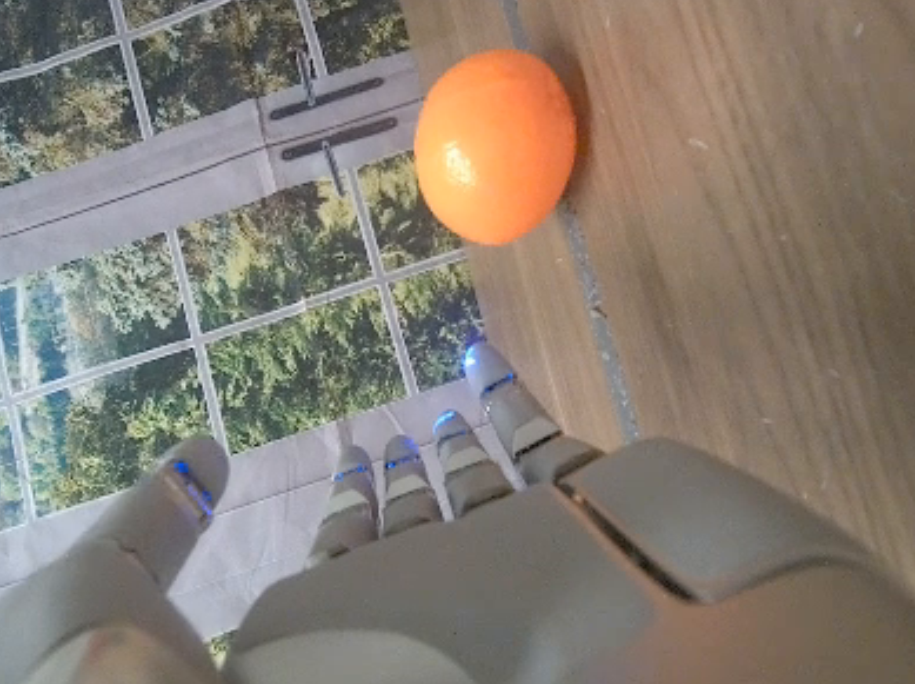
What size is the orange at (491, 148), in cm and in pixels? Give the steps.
Physical size ≈ 7.0 cm
Edges: (415, 148), (577, 148)
Apparent size = 577 − 415 = 162 px
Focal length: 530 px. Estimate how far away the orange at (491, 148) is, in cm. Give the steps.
Distance = focal length × physical size ÷ apparent size = 530 × 7.0 ÷ 162 = 22.9 cm
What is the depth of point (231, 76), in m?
0.563
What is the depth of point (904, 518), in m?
0.125
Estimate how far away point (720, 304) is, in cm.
17.1
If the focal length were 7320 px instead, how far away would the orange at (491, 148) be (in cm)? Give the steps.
Distance = focal length × physical size ÷ apparent size = 7320 × 7.0 ÷ 162 = 316.3 cm
